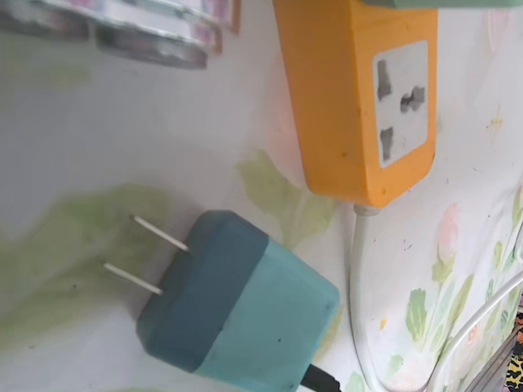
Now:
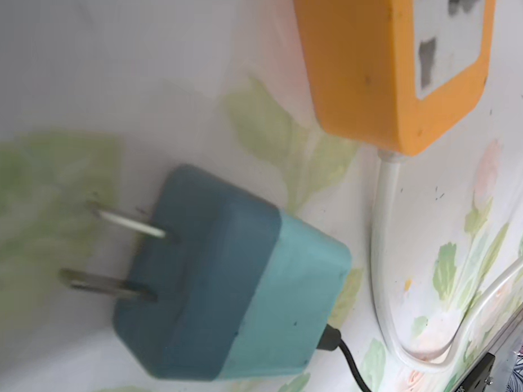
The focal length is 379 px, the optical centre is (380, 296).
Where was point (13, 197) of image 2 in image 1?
[97, 230]
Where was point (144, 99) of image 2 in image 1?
[189, 166]
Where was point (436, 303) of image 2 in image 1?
[410, 344]
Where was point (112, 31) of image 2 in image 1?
[173, 123]
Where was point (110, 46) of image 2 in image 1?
[170, 133]
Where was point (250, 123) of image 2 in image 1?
[259, 184]
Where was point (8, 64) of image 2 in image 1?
[109, 143]
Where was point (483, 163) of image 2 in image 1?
[444, 221]
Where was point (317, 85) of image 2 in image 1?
[308, 158]
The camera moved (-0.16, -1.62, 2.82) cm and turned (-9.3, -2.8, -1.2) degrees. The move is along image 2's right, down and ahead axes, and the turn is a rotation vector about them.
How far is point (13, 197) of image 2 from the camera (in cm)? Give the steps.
Match in image 1: (97, 230)
Lens distortion: small, but non-square pixels can throw off triangulation
Depth: about 6.6 cm
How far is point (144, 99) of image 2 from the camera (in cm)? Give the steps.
Match in image 1: (189, 166)
Lens distortion: small, but non-square pixels can throw off triangulation
Depth: about 7.5 cm
